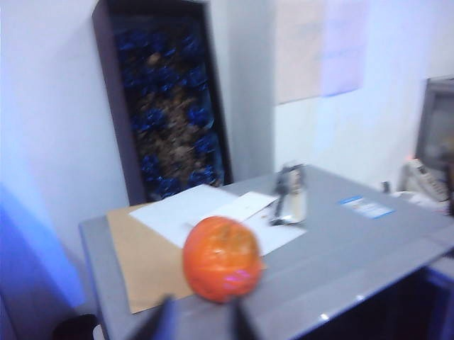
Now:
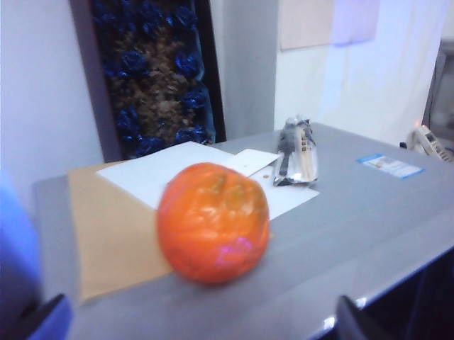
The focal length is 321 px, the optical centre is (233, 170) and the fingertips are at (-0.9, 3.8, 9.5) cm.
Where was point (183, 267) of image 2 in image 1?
[202, 290]
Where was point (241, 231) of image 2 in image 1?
[240, 265]
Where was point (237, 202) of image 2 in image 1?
[238, 246]
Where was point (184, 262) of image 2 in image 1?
[202, 287]
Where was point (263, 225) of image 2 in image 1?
[256, 261]
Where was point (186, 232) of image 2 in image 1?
[203, 267]
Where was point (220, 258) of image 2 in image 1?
[227, 284]
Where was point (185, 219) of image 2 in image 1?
[202, 257]
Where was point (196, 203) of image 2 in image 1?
[209, 247]
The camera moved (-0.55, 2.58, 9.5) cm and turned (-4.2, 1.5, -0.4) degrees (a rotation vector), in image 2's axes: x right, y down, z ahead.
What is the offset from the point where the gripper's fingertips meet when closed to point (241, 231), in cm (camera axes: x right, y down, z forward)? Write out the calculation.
In image 1: (240, 265)
Lens distortion: small, but there's too little parallax to triangulate reliably
Depth by eye ≈ 18.5 cm
Right of the camera = (x − centre x) × depth ÷ focal length = (241 − 233) × 18.5 ÷ 321 = 0.5 cm
Down from the camera = (y − centre y) × depth ÷ focal length = (231 − 170) × 18.5 ÷ 321 = 3.5 cm
From the fingertips = (right, down, depth) − fingertips = (0.5, 3.5, 18.5) − (-0.9, 3.8, 9.5) = (1.4, -0.3, 9.0) cm
Is that point where the fingertips would close? no
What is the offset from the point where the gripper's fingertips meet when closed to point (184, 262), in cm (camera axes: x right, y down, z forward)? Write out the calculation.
In image 1: (202, 287)
Lens distortion: small
Without the rotation = (202, 287) rotated by (4.2, -1.5, 0.4) degrees = (194, 261)
Shift in x = 194 − 184 = 10 px
Pixels from centre = 194 − 233 = -39 px
Depth = (focal length × move right − pixels from centre × move ahead) ÷ shift = (321 × (-0.55) − (-39) × 9.5) ÷ 10 = (-176.55 − (-370.5)) ÷ 10 = 193.95 ÷ 10 = 19.4 cm
Right of the camera = (x − centre x) × depth ÷ focal length = (184 − 233) × 19.4 ÷ 321 = -3.0 cm
Down from the camera = (y − centre y) × depth ÷ focal length = (262 − 170) × 19.4 ÷ 321 = 5.6 cm
From the fingertips = (right, down, depth) − fingertips = (-3.0, 5.6, 19.4) − (-0.9, 3.8, 9.5) = (-2.1, 1.8, 9.9) cm
Is that point where the fingertips would close? no
